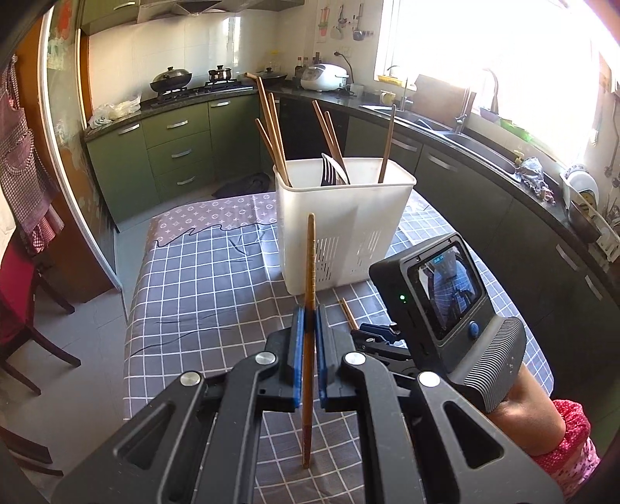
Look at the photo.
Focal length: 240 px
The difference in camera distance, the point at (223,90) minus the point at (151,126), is 19.7 cm.
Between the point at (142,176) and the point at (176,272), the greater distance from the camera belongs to the point at (142,176).
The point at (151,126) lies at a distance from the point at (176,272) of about 140.9 cm.
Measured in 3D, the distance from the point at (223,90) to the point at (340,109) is 92.6 cm.
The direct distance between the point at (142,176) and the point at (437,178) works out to 173.2 cm.
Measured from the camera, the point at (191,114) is 125.1 cm away.
